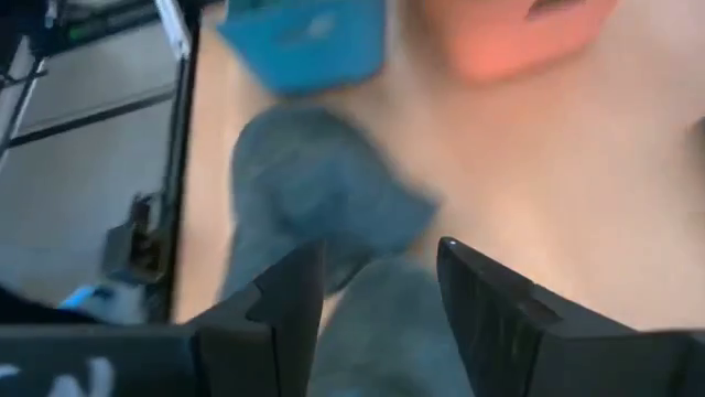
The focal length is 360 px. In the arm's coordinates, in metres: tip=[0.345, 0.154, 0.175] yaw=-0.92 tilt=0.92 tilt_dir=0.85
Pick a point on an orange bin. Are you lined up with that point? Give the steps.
Orange bin: pixel (502, 34)
Where the gripper would land if lowered vertically: (426, 338)
Offset right in the image ≈ 0.095 m
Offset up in the image ≈ 0.243 m
Image right, in the arm's axes = (cos(yaw), sin(yaw)) = (cos(-0.92), sin(-0.92)) = (0.606, -0.796)
Image up, in the arm's axes = (-sin(yaw), cos(yaw)) = (0.796, 0.606)
Move = offset right · image right + offset up · image up = 0.095 · (0.606, -0.796) + 0.243 · (0.796, 0.606) = (0.251, 0.072) m
Target = tip + move = (0.345, 0.154) + (0.251, 0.072) = (0.596, 0.226) m
Length of the move = √(0.251² + 0.072²) = 0.261 m
Lined up (within 0.02 m)? 0.261 ≥ 0.02, so no
